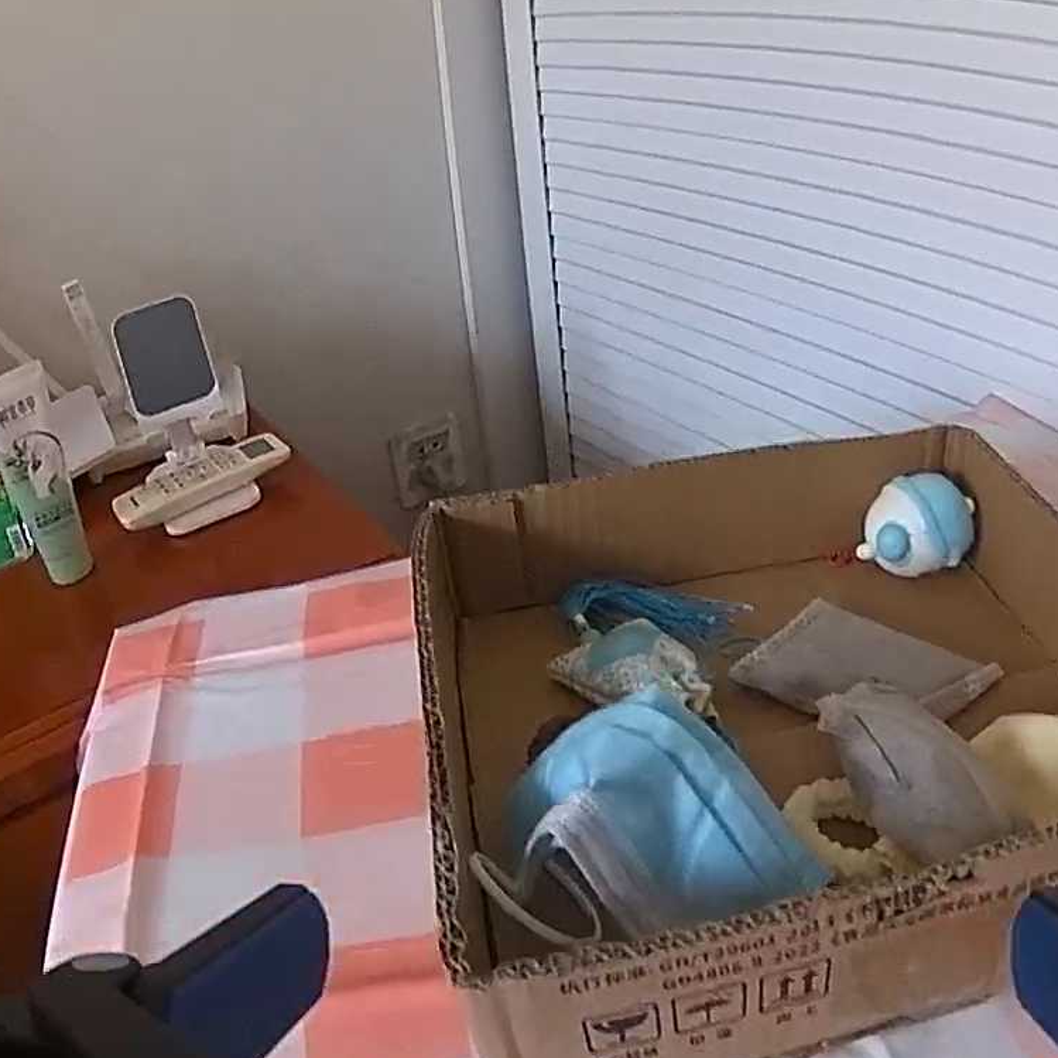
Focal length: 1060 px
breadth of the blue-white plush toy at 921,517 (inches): 1.9
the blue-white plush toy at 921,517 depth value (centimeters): 45.2
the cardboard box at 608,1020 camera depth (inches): 10.4
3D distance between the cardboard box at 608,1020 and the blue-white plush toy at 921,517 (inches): 10.8
